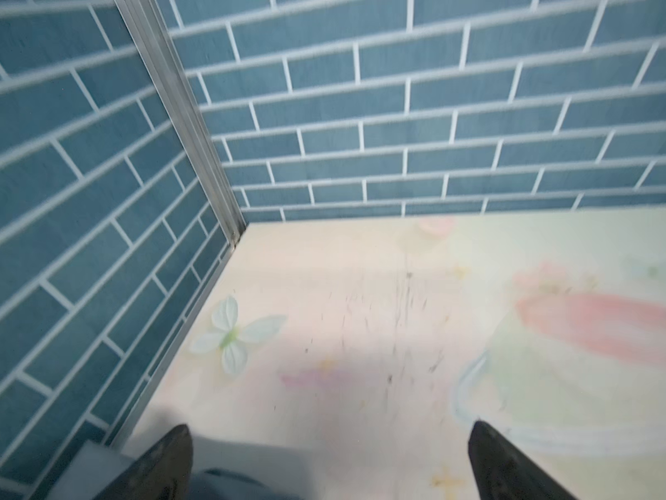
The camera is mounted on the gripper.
I'd like to know the distance between the spot at (95, 160) and the spot at (411, 155). Measure in mm. Leave out the unit.
379
the spot at (472, 303) vs the spot at (411, 155), which is further away
spot at (411, 155)
Estimate the camera's range to the spot at (95, 160). Measure in mm. Leave out the unit.
301
Range to the spot at (159, 254)? Measure in mm. Leave out the unit.
379
From where the camera stands, is the spot at (580, 174) or the spot at (518, 312) closer?
spot at (518, 312)
If I'm looking through this camera, how far away is the spot at (409, 41)? Measure in mm. Leave out the unit.
314
